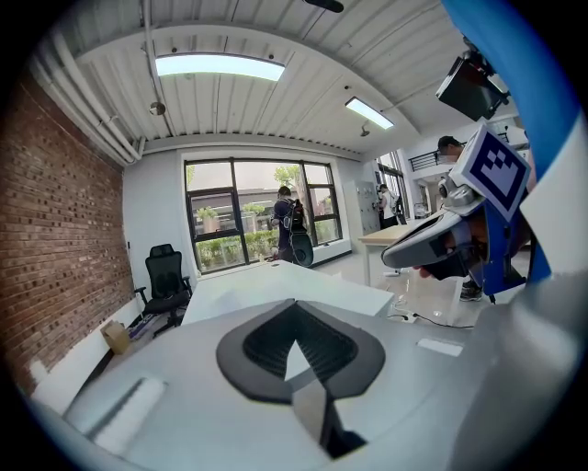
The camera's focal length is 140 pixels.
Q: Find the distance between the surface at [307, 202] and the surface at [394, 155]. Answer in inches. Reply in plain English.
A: The Euclidean distance from the surface at [307, 202] to the surface at [394, 155] measures 195.7 in.
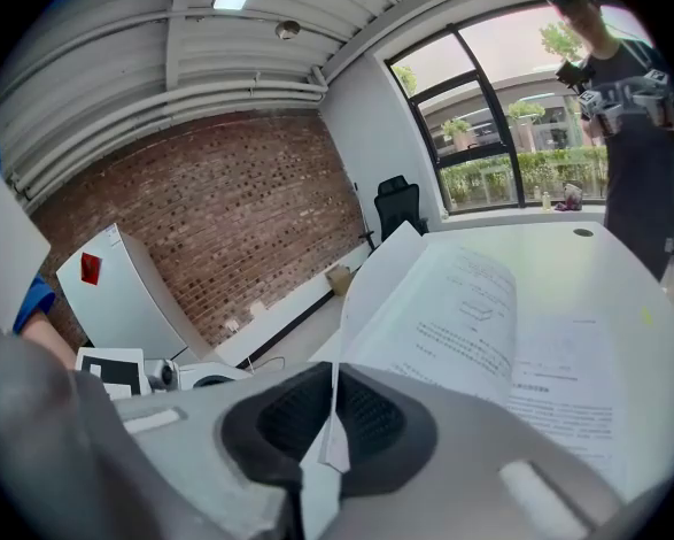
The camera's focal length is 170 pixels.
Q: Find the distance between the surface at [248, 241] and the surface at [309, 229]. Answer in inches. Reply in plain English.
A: The Euclidean distance from the surface at [248, 241] to the surface at [309, 229] measures 29.0 in.
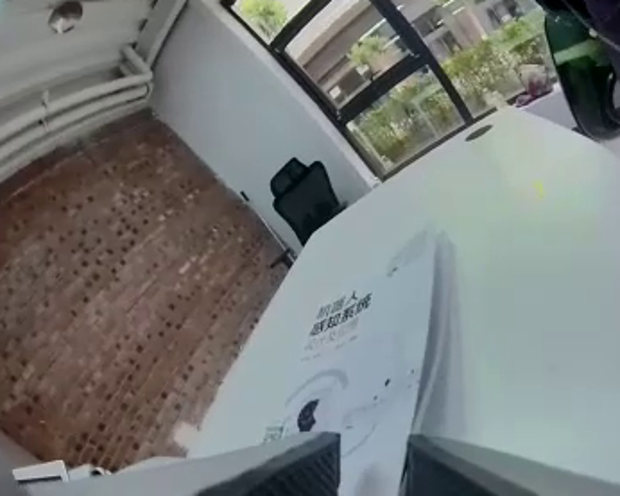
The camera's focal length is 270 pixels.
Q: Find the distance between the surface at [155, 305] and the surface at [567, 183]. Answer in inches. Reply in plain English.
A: The Euclidean distance from the surface at [155, 305] to the surface at [567, 183] measures 86.6 in.
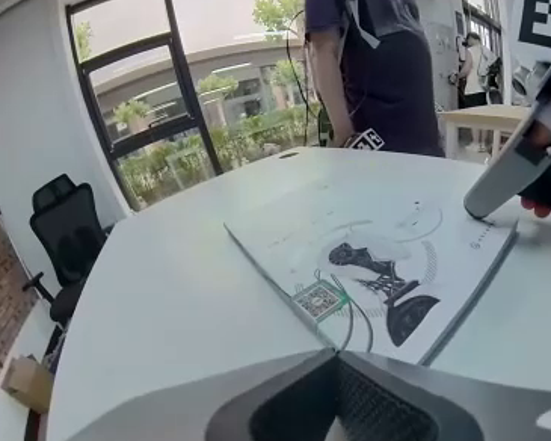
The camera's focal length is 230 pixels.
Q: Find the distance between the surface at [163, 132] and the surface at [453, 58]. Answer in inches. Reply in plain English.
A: The Euclidean distance from the surface at [163, 132] to the surface at [453, 58] measures 153.8 in.
